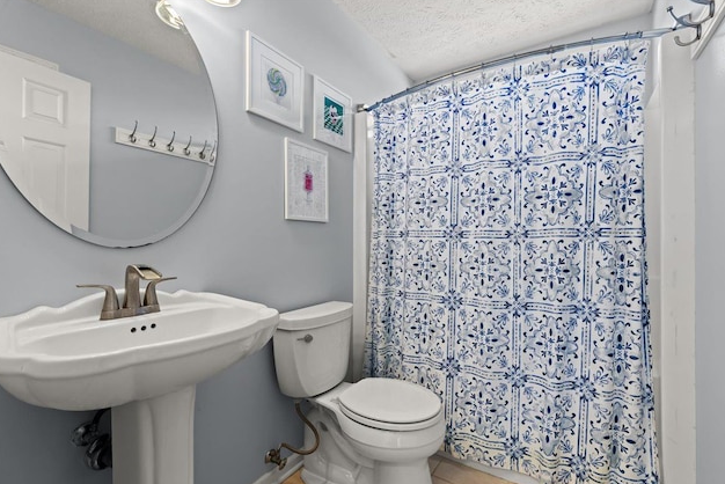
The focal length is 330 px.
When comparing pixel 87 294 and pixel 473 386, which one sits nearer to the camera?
pixel 87 294

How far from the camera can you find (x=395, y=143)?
6.14 ft

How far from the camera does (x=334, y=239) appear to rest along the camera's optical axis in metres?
1.90

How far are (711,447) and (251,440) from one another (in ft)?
5.31

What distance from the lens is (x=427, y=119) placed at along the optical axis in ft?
5.73

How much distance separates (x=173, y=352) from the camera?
70cm

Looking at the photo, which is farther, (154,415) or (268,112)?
(268,112)

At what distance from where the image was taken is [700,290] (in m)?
1.17

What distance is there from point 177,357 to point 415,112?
1.58 m

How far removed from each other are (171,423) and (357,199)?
144 centimetres

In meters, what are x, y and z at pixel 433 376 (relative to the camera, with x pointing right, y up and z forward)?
(0.37, -0.69, 1.72)

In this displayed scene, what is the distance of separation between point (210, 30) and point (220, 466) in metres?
1.66

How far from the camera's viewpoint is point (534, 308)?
1478 mm

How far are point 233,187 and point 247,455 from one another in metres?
1.12

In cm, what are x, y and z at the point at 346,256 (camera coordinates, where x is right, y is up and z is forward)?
(-9, -9, 200)

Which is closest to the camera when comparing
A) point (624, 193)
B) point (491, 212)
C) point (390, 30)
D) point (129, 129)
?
point (129, 129)

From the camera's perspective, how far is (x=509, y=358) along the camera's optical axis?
5.04 ft

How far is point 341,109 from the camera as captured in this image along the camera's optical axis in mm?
1917

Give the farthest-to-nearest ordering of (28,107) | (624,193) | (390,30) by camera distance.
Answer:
(390,30) → (624,193) → (28,107)

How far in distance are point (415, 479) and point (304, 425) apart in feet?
1.99

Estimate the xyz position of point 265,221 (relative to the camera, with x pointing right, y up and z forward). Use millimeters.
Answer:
(-430, 91, 1483)

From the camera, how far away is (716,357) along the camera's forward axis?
1.00 meters

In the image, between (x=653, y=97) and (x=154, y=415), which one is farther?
(x=653, y=97)
